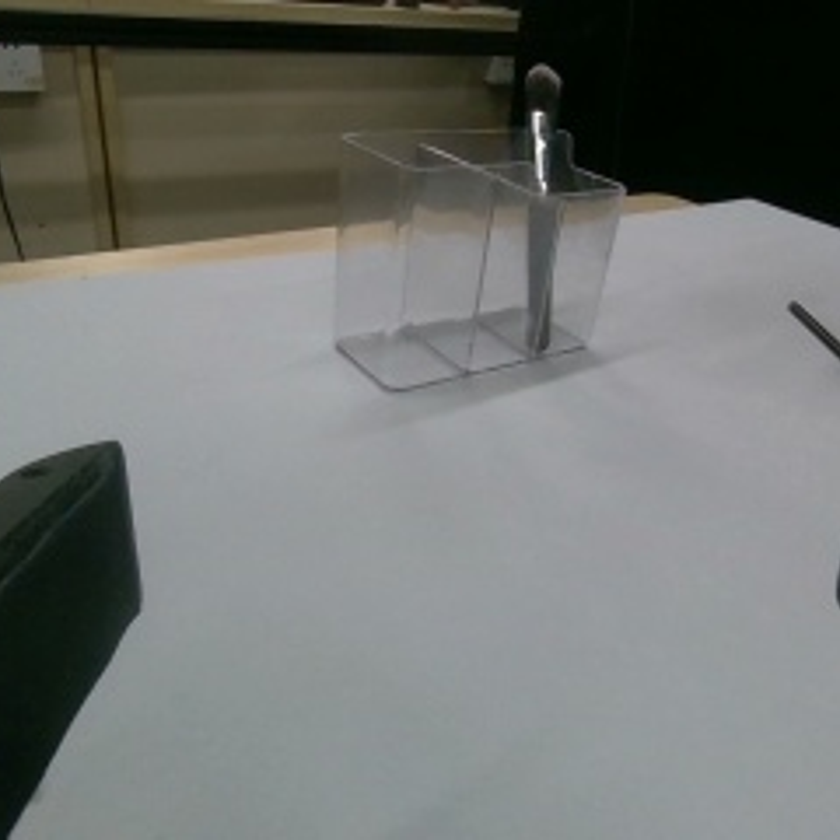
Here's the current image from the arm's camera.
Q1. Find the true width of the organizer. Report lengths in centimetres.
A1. 13.0 cm

